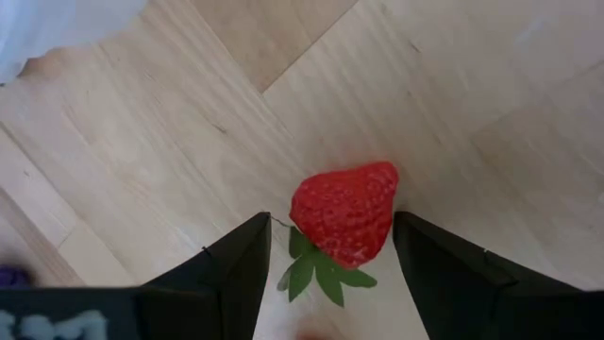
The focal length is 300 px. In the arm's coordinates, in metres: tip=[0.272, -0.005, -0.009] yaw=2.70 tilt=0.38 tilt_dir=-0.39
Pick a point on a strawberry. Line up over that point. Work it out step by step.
Strawberry: at (343, 212)
Going straight down, the gripper lands at: (332, 224)
Gap right in the picture ≈ 0.008 m
Gap up in the picture ≈ 0.015 m
Picture right, in the arm's axes = (cos(yaw), sin(yaw)) = (cos(2.70), sin(2.70)) = (-0.904, 0.427)
Picture up, in the arm's axes = (-sin(yaw), cos(yaw)) = (-0.427, -0.904)
Move = gap right · picture right + gap up · picture up = 0.008 · (-0.904, 0.427) + 0.015 · (-0.427, -0.904) = (-0.014, -0.010) m
Target = tip + move = (0.272, -0.005) + (-0.014, -0.010) = (0.258, -0.015) m
Distance to move = √((-0.014)² + (-0.010)²) = 0.017 m
Already lined up (within 0.02 m)? 0.017 < 0.02, so yes
